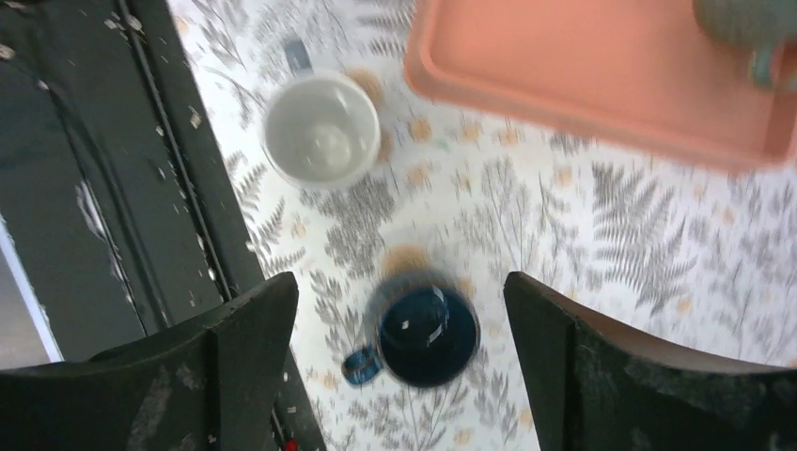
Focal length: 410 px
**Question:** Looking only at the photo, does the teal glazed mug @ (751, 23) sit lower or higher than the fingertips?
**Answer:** Higher.

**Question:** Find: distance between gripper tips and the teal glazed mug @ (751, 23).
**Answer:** Roughly 36.2 centimetres.

